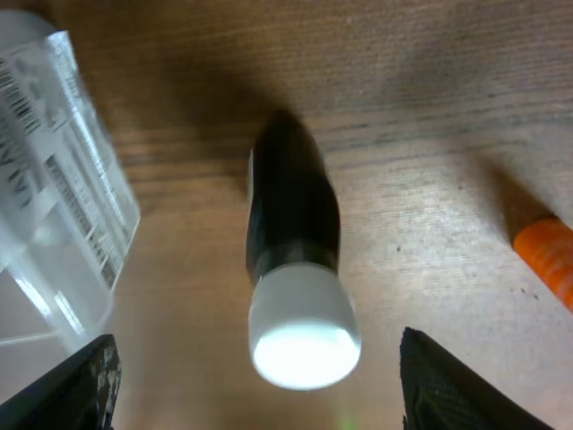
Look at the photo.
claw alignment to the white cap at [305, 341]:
right 0.6 inches and up 0.0 inches
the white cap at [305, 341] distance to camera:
3.9 inches
